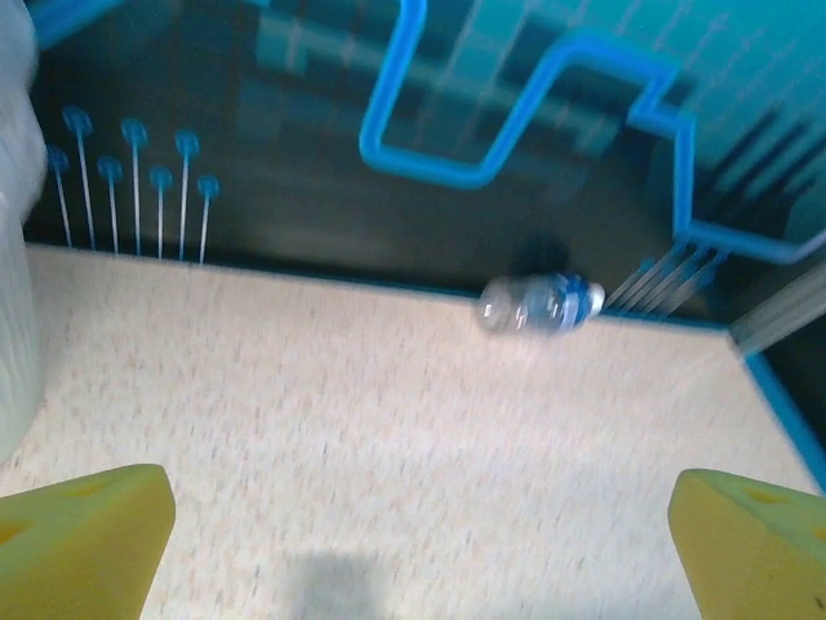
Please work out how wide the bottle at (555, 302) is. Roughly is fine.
~6 cm.
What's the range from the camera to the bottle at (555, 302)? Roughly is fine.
~55 cm.
